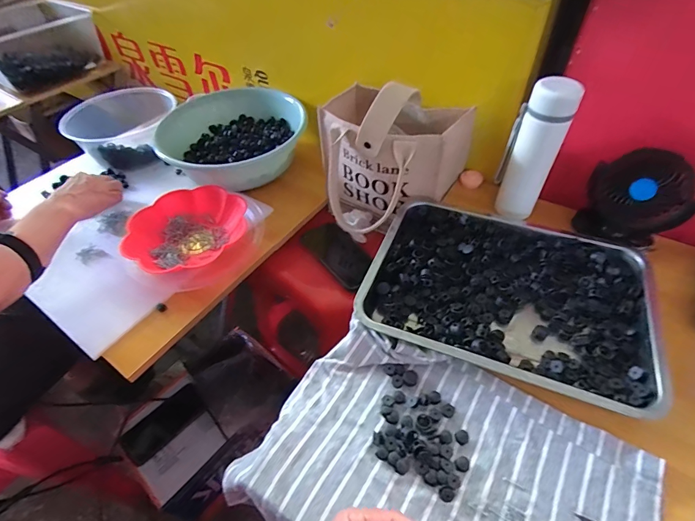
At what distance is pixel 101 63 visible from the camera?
3.621 feet

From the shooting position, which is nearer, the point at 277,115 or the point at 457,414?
the point at 457,414

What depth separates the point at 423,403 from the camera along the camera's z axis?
1.370 ft

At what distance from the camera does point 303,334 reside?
3.195 ft

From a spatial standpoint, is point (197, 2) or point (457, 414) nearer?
point (457, 414)

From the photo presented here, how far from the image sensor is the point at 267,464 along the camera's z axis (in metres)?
0.39

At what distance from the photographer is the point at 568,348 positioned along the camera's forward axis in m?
0.47

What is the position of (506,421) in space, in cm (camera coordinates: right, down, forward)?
(17.3, 17.5, 40.7)

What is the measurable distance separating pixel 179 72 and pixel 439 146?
81.4cm

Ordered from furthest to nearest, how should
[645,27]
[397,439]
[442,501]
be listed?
[645,27]
[397,439]
[442,501]

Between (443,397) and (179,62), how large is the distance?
1020 mm

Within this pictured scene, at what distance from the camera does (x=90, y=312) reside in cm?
58.7

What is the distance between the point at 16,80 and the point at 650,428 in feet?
5.06

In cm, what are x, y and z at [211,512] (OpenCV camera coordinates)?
(-29.3, 54.1, 80.4)

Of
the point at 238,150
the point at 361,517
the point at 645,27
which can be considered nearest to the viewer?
the point at 361,517

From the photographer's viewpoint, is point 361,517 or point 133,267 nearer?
point 361,517

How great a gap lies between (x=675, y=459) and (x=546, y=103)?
43.0cm

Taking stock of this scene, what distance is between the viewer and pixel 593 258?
20.28 inches

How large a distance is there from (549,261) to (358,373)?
0.31m

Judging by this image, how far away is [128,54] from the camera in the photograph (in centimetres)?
109.1

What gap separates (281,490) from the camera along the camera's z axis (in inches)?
14.75

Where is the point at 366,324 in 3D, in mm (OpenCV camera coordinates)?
(23, 78, 455)

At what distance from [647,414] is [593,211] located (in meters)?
0.31
